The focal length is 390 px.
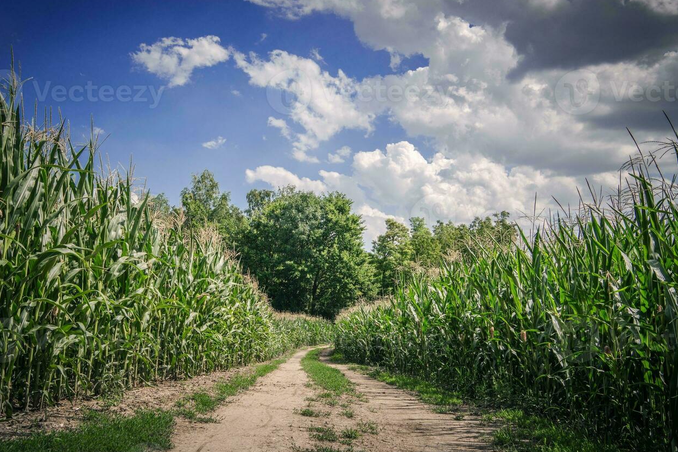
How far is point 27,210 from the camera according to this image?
362cm

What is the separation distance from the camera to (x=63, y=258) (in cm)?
390

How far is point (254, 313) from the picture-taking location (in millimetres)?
11181

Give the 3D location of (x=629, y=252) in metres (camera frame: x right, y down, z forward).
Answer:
(2.72, 0.25, 3.75)

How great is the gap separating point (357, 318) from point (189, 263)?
1020 cm

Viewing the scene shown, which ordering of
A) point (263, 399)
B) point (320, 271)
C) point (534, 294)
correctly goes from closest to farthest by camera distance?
1. point (534, 294)
2. point (263, 399)
3. point (320, 271)

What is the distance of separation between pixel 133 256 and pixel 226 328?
4.35 meters

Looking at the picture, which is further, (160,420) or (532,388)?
(532,388)

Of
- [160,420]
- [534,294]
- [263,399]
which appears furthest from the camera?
[263,399]

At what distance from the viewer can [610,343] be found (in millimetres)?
3780

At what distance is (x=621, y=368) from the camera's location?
3.48 m

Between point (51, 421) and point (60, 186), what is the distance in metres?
2.30

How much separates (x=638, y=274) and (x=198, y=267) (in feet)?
21.8

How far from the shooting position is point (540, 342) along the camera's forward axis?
4847 millimetres

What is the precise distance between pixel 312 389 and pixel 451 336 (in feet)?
9.47

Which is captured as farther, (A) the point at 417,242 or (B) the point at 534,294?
(A) the point at 417,242

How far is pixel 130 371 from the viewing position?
17.3ft

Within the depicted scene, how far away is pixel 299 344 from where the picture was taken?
25.7 m

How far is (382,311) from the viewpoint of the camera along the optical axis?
13618mm

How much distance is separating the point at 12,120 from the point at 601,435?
6.57 m

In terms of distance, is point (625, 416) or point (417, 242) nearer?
point (625, 416)

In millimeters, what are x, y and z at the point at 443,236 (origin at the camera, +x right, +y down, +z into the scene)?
(17544, 1908, 66289)

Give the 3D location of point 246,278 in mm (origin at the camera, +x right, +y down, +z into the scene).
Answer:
(-2912, 1652, 12168)
